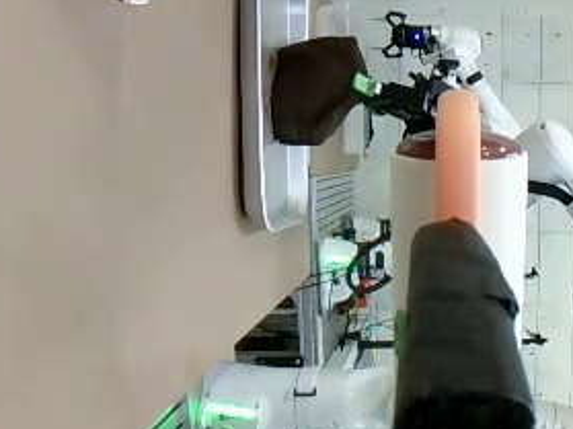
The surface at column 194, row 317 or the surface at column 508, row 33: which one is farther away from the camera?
The surface at column 508, row 33
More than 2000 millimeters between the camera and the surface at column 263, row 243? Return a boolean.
False
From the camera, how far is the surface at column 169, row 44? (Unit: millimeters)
639 millimeters
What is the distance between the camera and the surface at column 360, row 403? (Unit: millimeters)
1091 millimeters
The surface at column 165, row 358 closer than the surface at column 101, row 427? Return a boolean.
False
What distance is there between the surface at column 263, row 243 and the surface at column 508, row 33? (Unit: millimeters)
3689 millimeters
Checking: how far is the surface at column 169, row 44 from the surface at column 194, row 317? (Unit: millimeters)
256 millimeters
